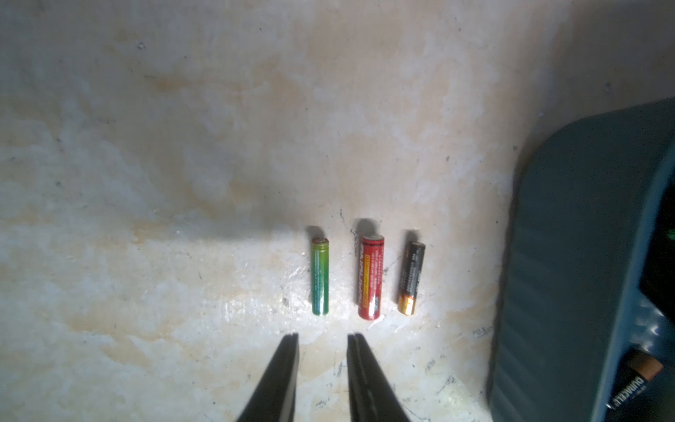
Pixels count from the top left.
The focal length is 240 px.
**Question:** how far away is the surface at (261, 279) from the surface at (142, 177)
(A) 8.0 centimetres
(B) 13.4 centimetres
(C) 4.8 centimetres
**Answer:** (A) 8.0 centimetres

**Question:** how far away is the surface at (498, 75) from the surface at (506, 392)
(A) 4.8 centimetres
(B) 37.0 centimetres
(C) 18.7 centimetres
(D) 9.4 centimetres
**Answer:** (C) 18.7 centimetres

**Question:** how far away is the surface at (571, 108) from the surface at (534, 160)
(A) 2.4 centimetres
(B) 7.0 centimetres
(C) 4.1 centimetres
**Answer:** (C) 4.1 centimetres

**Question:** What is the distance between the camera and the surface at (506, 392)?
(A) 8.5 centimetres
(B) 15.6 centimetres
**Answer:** (B) 15.6 centimetres

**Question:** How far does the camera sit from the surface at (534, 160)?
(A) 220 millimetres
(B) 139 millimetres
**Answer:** (B) 139 millimetres

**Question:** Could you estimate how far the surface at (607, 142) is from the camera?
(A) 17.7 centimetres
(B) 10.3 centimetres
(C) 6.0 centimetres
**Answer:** (B) 10.3 centimetres

